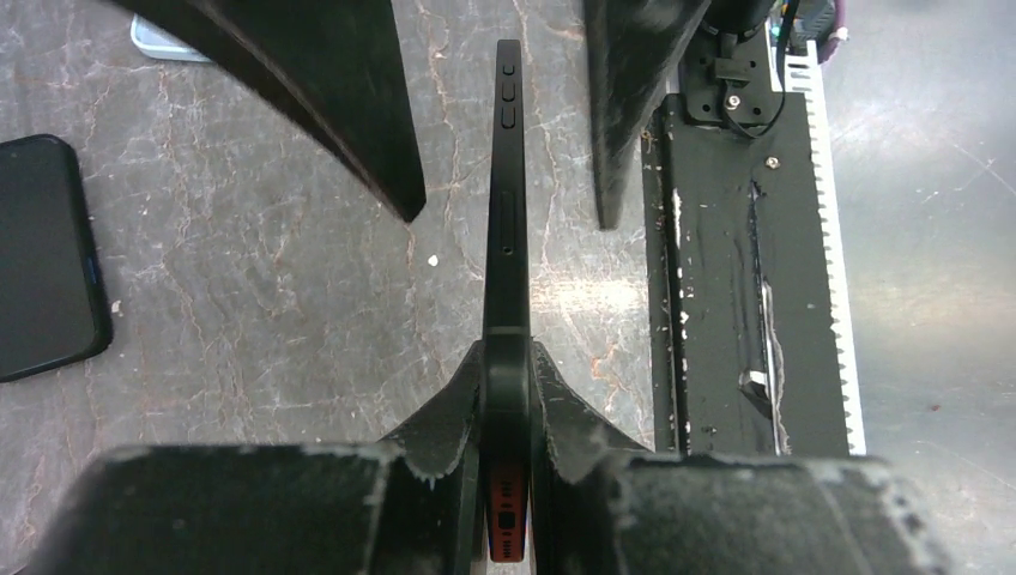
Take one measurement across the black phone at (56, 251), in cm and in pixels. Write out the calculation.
Real size ≈ 14.9 cm
Endpoints: (56, 138), (56, 367)
Apparent size = 367 - 138 = 229 px
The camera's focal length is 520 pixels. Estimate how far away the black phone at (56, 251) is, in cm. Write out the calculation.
Depth = focal length × real size / apparent size = 520 × 14.9 / 229 = 33.8 cm
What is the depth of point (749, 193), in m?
0.385
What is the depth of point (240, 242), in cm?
34.4
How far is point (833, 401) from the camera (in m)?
0.359
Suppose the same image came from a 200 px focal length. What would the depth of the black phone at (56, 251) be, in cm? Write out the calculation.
Depth = focal length × real size / apparent size = 200 × 14.9 / 229 = 13.0 cm
